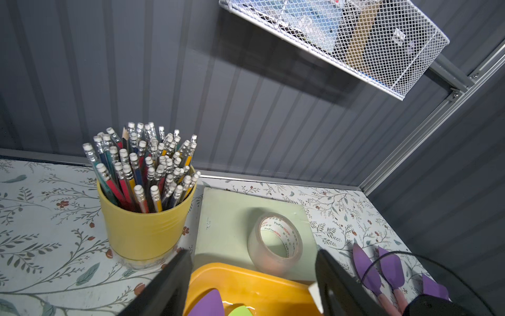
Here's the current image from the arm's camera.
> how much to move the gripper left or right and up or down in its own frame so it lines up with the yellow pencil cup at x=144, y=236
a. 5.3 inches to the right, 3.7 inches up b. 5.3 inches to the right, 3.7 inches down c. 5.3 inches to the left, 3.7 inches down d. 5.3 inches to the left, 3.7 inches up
c
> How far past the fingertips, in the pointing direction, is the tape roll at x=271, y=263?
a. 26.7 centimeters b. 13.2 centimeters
b
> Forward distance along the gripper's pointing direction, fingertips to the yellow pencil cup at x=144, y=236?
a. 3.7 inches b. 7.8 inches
a
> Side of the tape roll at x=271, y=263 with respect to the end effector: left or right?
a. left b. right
b
